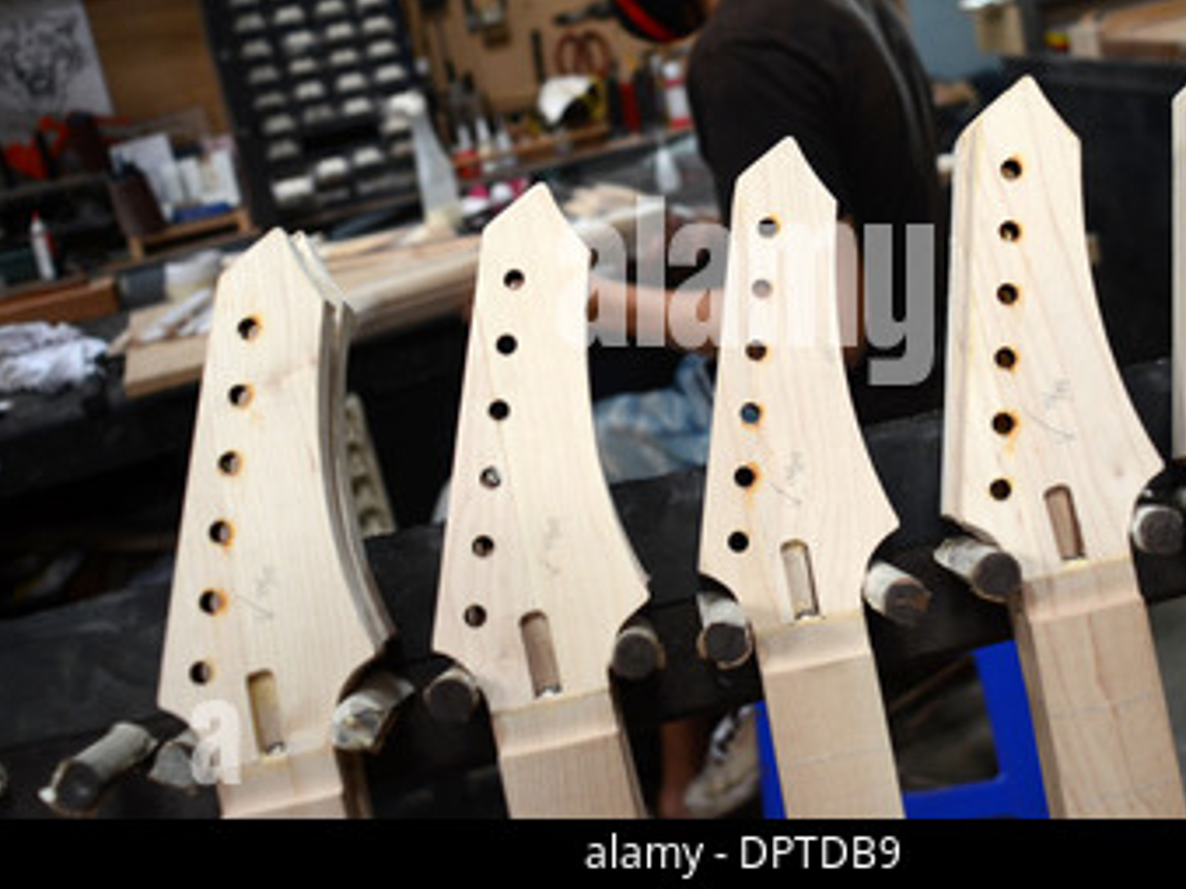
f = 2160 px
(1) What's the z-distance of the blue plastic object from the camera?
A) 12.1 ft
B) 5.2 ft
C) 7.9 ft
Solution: C)
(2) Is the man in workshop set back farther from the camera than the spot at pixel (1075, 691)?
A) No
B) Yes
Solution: B)
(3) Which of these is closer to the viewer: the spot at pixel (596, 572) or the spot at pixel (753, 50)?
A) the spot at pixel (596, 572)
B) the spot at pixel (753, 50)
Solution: A)
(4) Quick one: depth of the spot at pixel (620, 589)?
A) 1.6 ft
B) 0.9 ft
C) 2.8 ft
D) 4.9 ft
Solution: D)
